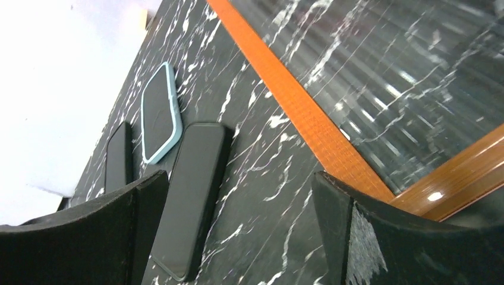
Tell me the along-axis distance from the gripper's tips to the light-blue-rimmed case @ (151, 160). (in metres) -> 0.116 metres.
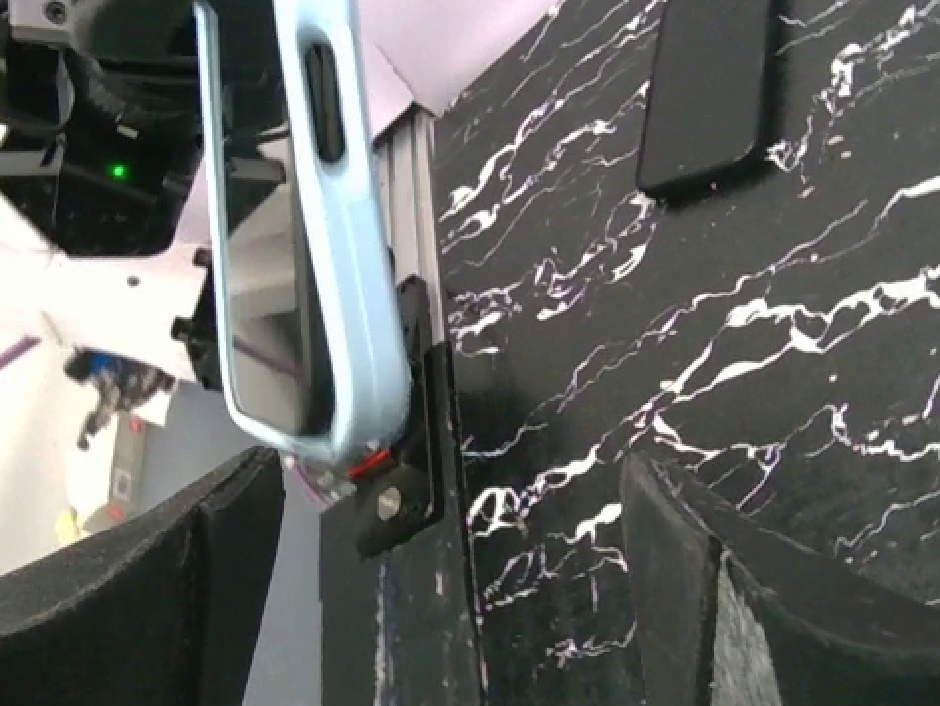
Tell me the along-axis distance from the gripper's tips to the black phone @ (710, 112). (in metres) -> 0.307 metres.
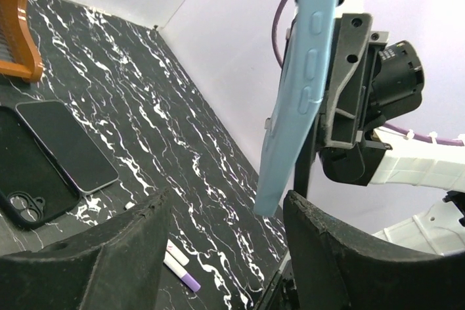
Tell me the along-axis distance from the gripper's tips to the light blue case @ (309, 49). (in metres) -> 0.009 metres.
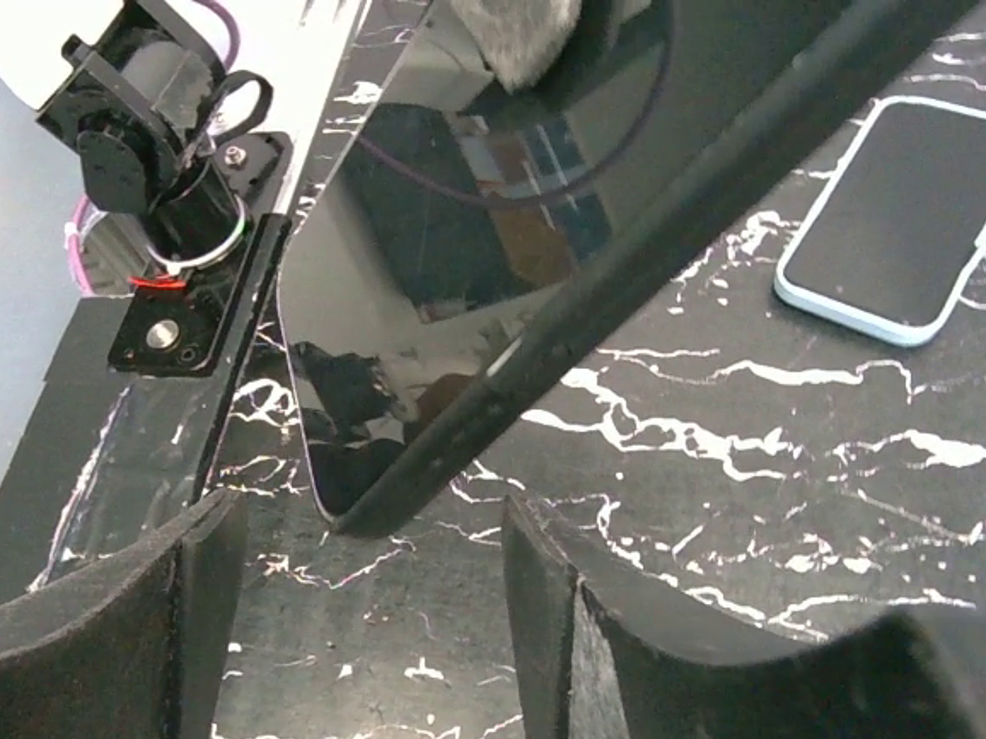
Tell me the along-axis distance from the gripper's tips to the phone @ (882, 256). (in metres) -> 0.202 metres.
